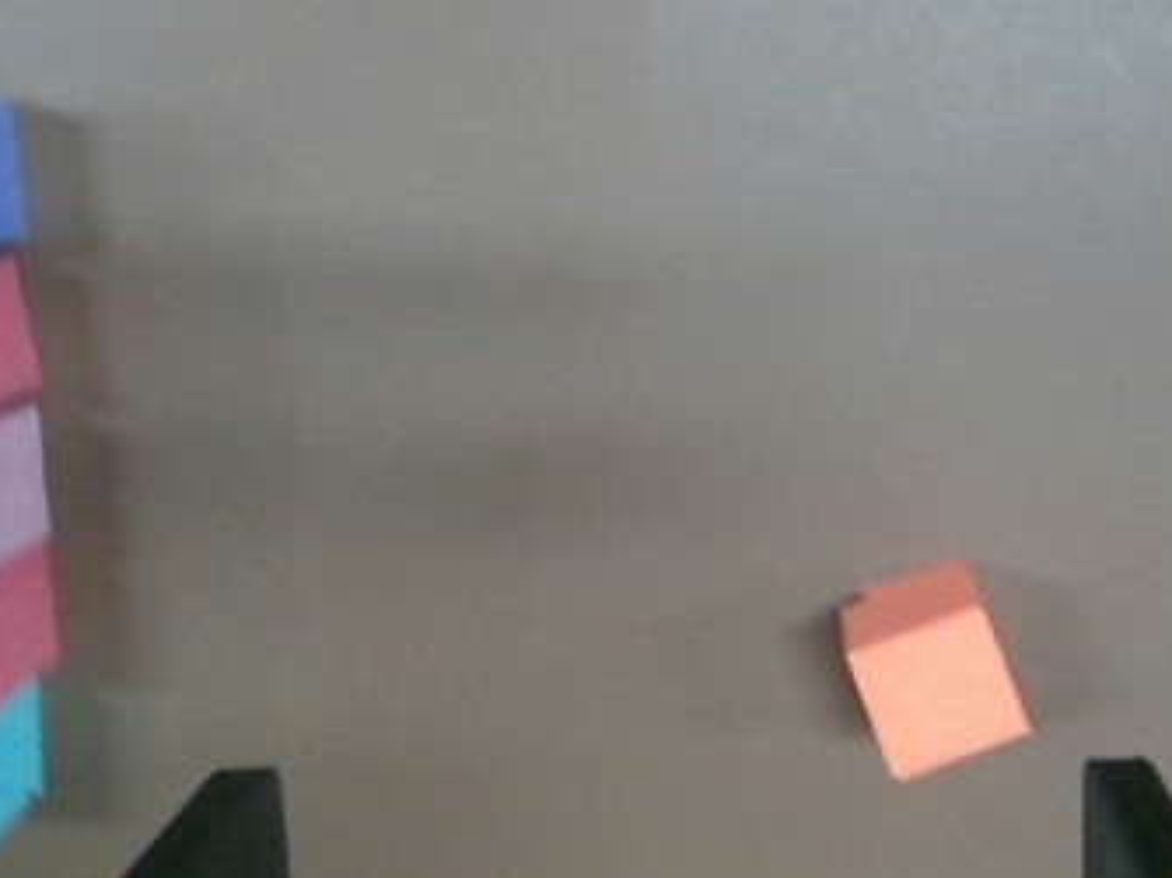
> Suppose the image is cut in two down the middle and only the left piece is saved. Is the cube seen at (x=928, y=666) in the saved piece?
no
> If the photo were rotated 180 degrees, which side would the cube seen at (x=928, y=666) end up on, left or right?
left
